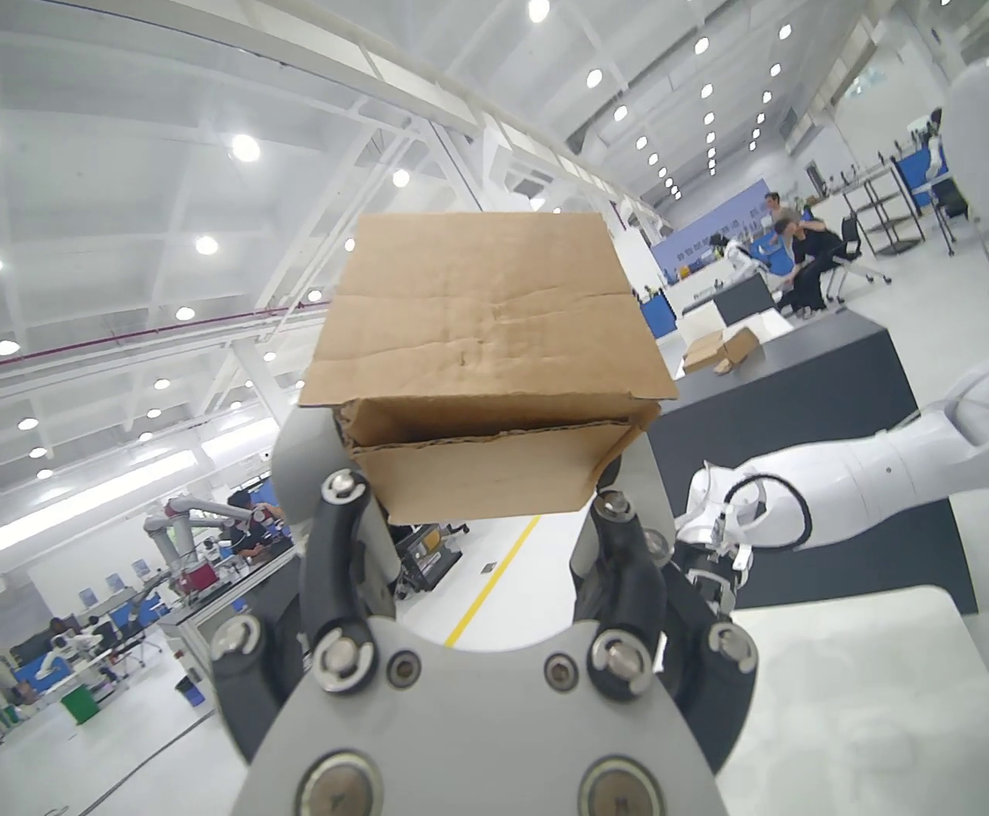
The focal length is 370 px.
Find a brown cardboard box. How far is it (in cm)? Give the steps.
Location: (485, 361)
Edge pixels: (309, 369), (664, 365)
Size in pixels = sqrt((664 - 309)**2 + (369 - 365)**2) = 355 px
Actual size ~ 8.6 cm
Distance from the camera = focal length * actual size / size in pixels = 370 * 8.6 / 355 = 9.0 cm
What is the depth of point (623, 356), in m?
0.09
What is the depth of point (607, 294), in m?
0.10
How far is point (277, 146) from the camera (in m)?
3.48
